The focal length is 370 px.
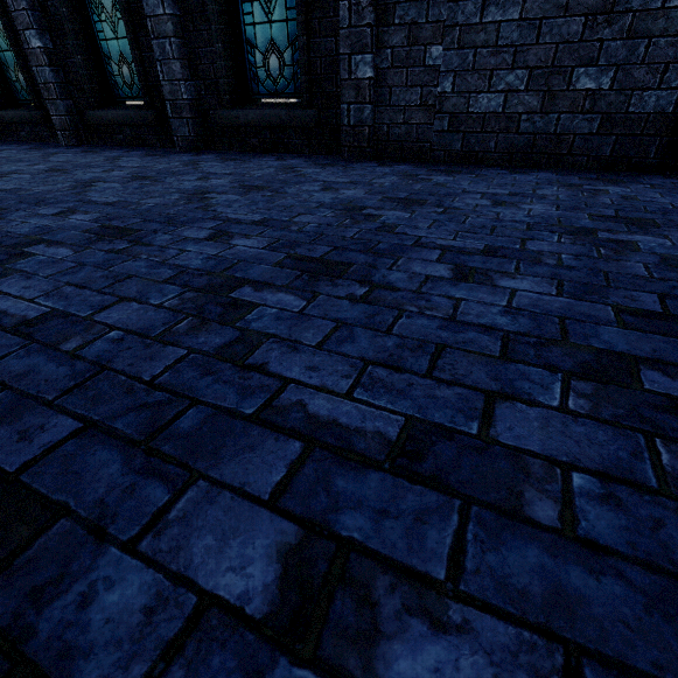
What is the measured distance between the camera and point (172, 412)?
3.33 feet

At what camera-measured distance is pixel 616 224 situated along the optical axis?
7.85 ft

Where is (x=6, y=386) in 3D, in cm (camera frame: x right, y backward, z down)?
(-100, -112, 14)

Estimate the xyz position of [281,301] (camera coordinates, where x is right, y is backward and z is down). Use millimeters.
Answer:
(-238, -1564, -154)

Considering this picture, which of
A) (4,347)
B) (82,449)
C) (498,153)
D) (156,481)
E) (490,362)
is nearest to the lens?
(156,481)

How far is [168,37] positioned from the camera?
535cm

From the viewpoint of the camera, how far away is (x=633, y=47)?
3.52 m

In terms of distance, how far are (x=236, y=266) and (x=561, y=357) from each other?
1.48 m

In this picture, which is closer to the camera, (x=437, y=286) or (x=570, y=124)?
(x=437, y=286)

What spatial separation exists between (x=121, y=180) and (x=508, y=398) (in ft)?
14.7

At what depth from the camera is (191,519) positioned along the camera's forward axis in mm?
751

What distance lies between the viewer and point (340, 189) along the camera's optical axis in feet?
11.3

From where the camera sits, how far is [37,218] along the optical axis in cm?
275

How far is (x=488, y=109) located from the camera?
13.8 ft

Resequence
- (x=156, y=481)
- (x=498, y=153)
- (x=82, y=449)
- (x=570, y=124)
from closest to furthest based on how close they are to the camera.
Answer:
1. (x=156, y=481)
2. (x=82, y=449)
3. (x=570, y=124)
4. (x=498, y=153)

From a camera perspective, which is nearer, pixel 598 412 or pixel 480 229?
pixel 598 412

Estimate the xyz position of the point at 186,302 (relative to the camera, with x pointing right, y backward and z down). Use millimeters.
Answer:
(-640, -1569, -150)

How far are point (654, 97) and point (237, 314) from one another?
4.59 m

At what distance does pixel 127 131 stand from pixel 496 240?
24.1ft

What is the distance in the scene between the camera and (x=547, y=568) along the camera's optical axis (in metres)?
0.66

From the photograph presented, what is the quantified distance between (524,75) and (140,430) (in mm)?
4873

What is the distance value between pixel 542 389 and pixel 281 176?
3716 mm

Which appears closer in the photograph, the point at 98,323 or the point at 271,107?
the point at 98,323
